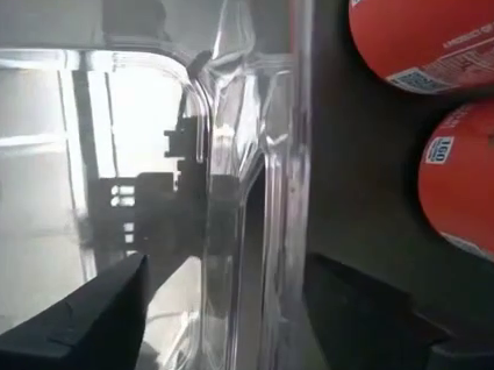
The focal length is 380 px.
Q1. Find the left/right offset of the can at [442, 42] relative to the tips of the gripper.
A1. 0.058 m right.

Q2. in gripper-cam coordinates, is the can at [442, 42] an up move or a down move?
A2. Up.

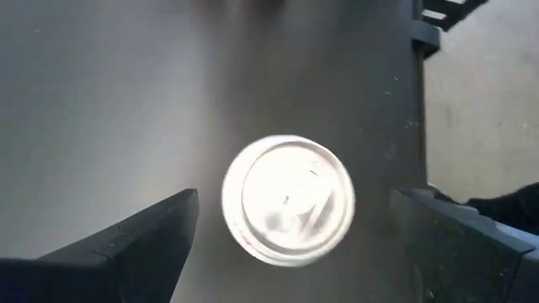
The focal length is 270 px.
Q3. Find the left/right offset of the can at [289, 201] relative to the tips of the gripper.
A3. 0.002 m left.

